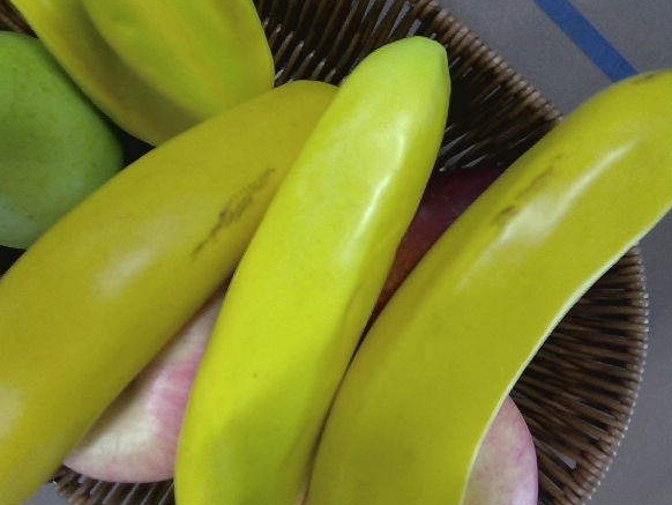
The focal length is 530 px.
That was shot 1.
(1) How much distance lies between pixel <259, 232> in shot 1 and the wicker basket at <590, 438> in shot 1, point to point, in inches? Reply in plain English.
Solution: They're about 5.9 inches apart.
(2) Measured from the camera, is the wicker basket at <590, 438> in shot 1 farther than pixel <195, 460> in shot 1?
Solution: Yes
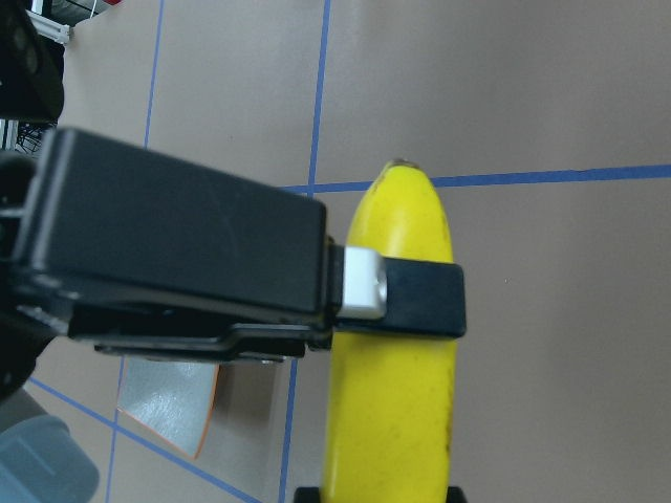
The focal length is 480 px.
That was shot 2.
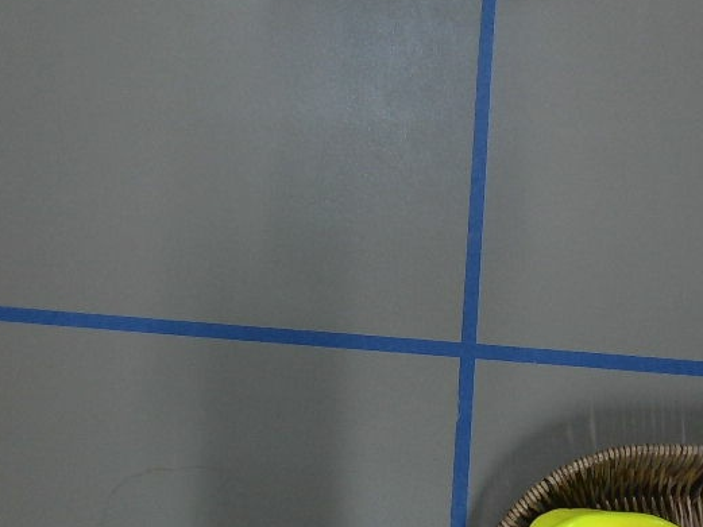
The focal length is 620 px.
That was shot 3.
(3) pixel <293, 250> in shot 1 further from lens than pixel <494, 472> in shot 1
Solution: No
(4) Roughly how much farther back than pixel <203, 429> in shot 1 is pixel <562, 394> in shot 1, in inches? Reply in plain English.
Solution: Roughly 2.9 inches.
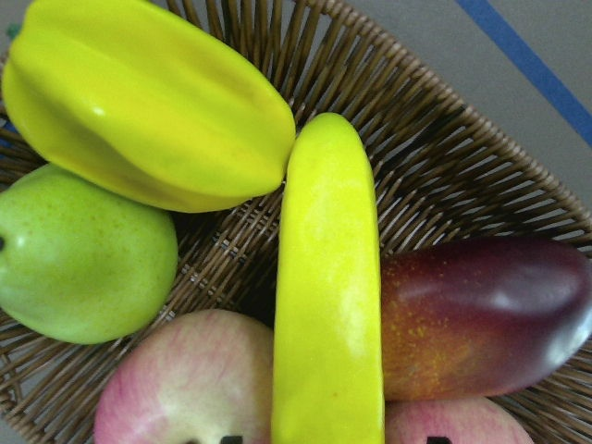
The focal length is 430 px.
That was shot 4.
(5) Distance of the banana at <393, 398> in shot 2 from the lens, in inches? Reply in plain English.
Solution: Somewhere near 5.3 inches.
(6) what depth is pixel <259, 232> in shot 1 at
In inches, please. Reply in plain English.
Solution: I'd say 5.6 inches.
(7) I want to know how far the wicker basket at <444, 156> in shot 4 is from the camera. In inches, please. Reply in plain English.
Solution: 7.4 inches.
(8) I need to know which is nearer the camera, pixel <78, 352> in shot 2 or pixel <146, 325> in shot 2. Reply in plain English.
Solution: Pixel <146, 325> in shot 2 sits closer.
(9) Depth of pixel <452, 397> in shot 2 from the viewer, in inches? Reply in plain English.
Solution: Its depth is about 5.5 inches.
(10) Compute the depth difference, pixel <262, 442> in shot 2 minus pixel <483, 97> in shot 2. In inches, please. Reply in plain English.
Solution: I'd say 5.7 inches.
